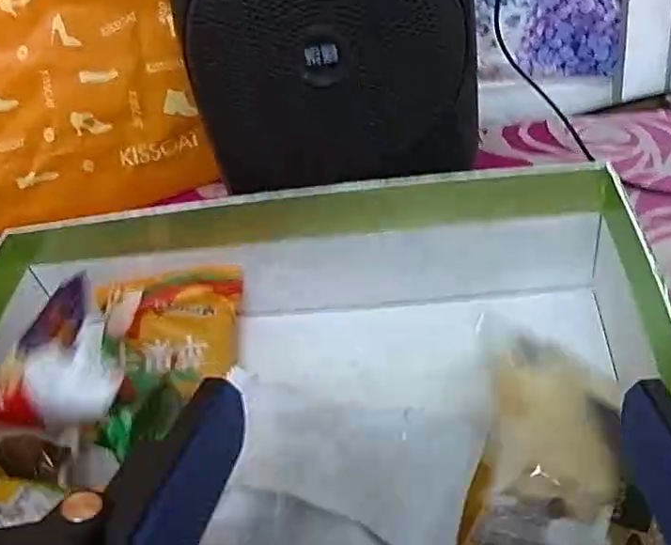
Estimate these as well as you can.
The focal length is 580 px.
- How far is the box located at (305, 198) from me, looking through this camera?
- That's 22.2 centimetres.
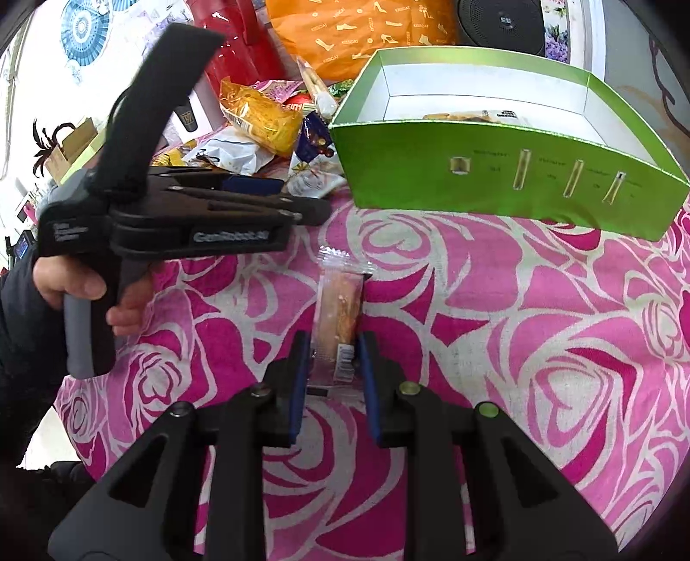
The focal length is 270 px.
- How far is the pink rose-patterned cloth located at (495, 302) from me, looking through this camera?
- That's 11.4 centimetres.
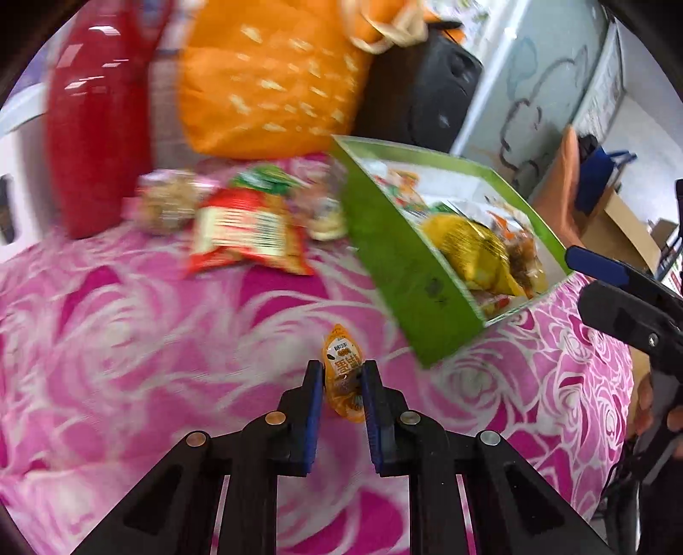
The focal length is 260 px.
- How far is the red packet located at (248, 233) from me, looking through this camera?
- That's 16.8 centimetres.
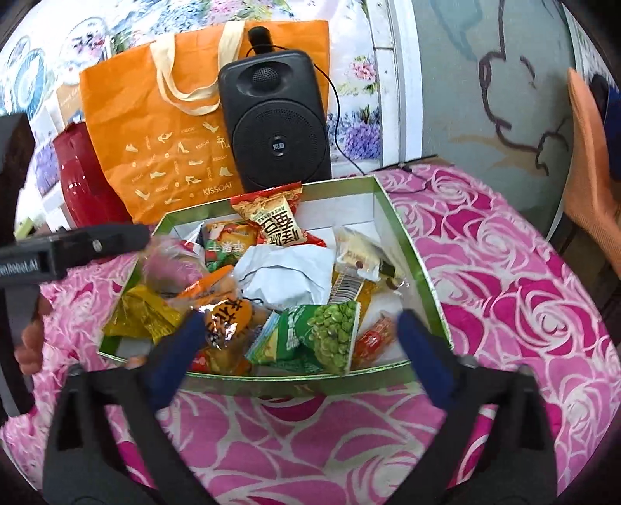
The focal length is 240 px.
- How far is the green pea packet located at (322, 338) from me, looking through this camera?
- That's 12.4 centimetres.
